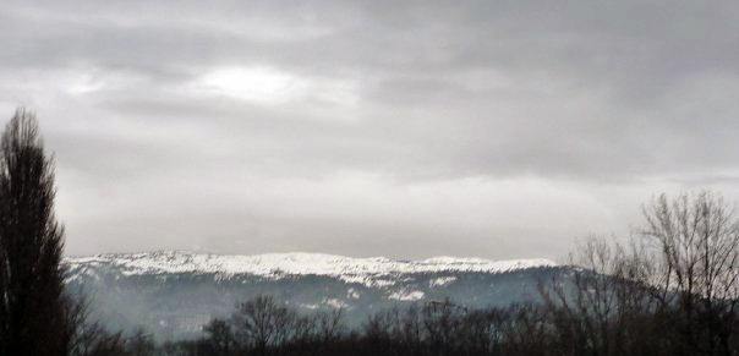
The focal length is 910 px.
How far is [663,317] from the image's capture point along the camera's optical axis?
146 feet

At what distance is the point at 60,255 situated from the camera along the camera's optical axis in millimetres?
26172

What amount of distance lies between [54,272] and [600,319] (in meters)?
36.0

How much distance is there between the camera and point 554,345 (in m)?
57.2

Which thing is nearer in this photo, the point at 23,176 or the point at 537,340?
the point at 23,176

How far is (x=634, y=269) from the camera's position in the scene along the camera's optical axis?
5294cm

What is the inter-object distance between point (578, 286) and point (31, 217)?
38481mm

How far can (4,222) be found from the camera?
2541 centimetres

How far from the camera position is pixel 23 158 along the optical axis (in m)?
26.1

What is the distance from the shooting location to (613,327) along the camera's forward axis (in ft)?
175

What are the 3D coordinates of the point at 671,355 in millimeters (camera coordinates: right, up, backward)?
(14716, -8657, -44531)

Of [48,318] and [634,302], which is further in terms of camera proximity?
[634,302]

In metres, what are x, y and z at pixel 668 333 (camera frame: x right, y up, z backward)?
(14.62, -7.59, -44.59)

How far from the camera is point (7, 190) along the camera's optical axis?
25656 mm

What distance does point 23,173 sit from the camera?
85.4ft

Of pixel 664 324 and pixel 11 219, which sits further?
pixel 664 324

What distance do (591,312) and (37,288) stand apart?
40730mm

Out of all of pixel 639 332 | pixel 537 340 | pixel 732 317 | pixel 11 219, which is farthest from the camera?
pixel 537 340

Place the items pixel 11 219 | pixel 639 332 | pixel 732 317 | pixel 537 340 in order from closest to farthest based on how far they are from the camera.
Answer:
1. pixel 11 219
2. pixel 732 317
3. pixel 639 332
4. pixel 537 340

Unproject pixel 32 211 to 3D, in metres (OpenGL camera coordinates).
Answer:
(-9.52, -0.93, -25.77)

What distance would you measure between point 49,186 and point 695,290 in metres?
29.6

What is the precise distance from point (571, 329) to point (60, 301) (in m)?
36.5

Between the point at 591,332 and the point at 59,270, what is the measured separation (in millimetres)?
34640
